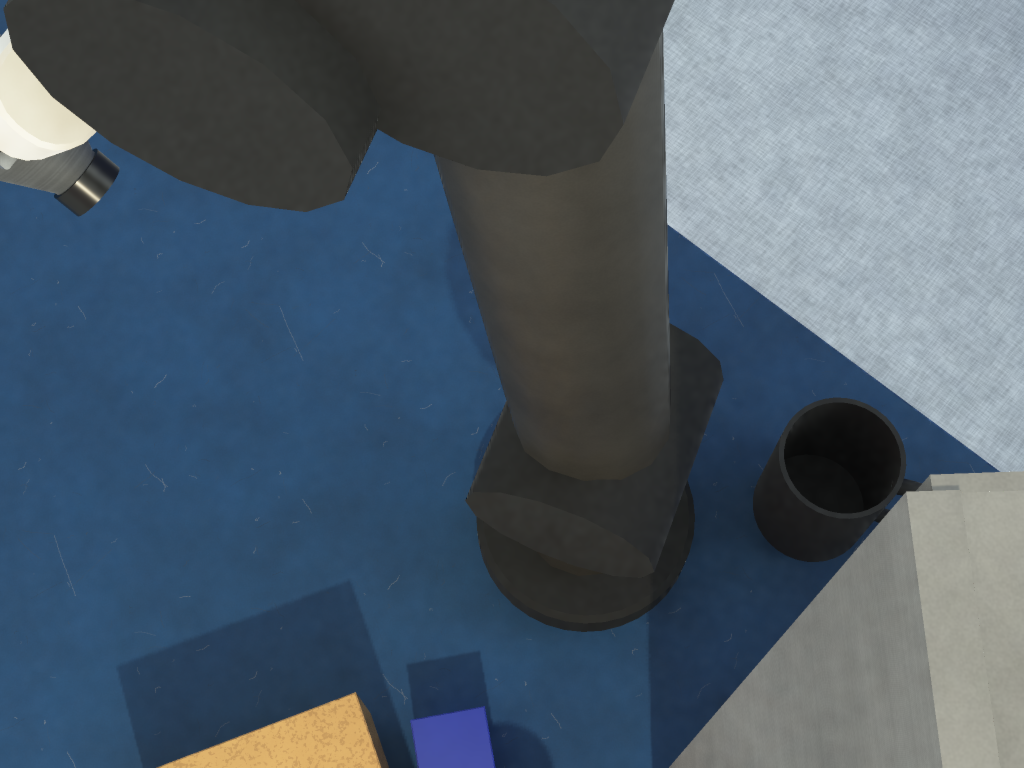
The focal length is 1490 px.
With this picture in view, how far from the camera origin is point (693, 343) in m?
0.753

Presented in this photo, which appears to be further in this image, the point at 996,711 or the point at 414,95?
the point at 414,95

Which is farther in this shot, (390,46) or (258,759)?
(258,759)

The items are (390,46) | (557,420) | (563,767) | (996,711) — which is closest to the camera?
(996,711)

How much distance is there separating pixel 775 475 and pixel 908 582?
0.575m

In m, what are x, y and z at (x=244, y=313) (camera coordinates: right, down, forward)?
(-0.180, -0.047, 1.001)

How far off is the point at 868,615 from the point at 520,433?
38.2 centimetres

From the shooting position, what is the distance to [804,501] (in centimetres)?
84.4

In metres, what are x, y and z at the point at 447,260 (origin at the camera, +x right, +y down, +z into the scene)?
(-0.044, -0.084, 1.013)

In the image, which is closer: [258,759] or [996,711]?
[996,711]

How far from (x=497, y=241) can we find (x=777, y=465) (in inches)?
15.83

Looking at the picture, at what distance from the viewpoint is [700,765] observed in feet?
2.140

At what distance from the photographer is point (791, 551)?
92.8 cm

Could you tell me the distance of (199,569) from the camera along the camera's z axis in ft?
3.085

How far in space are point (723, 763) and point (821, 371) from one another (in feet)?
1.476

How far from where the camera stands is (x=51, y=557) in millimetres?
944

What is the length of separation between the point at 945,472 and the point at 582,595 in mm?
254

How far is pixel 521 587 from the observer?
899 mm

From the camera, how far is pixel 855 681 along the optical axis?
1.142 feet

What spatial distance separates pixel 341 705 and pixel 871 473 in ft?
1.152

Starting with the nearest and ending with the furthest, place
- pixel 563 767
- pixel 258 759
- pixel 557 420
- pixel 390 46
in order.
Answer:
pixel 390 46 → pixel 557 420 → pixel 258 759 → pixel 563 767

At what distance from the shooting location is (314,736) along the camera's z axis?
32.24 inches

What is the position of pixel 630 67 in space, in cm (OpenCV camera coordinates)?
(2.9, -7.7, 36.2)
